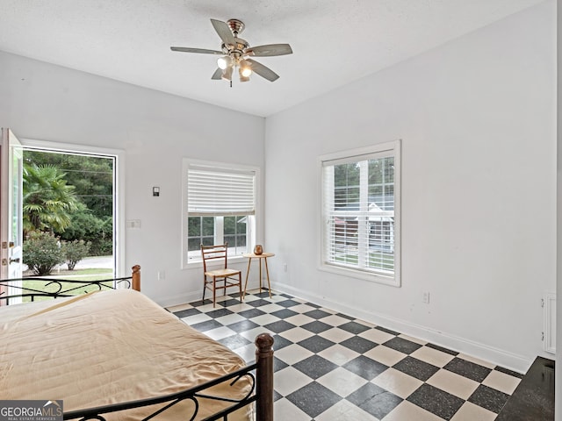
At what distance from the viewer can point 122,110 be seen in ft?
12.2

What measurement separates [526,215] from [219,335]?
117 inches

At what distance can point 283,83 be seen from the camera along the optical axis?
3.78 meters

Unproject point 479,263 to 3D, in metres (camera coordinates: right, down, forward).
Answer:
(1.75, 0.47, 2.65)

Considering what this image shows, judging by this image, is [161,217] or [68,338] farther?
[161,217]

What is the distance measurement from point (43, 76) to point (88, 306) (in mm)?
2682

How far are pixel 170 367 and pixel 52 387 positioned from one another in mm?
427

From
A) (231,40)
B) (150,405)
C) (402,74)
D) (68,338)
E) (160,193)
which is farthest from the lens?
(160,193)

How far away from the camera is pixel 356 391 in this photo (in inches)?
85.0

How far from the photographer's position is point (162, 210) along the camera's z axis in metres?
4.05

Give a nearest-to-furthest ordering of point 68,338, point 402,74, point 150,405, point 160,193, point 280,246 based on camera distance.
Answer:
point 150,405
point 68,338
point 402,74
point 160,193
point 280,246

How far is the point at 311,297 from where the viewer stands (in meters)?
4.24

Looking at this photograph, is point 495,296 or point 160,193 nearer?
point 495,296

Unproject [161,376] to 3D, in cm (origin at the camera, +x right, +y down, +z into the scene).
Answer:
(-50, 69, 124)

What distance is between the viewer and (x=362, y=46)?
2928 mm

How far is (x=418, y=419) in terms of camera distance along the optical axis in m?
1.87

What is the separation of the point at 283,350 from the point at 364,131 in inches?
102

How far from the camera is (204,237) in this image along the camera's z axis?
452 cm

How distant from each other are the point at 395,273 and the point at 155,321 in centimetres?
246

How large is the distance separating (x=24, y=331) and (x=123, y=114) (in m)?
2.82

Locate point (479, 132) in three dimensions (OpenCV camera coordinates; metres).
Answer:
(1.75, -0.68, 2.64)

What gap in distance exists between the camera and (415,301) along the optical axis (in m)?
3.10
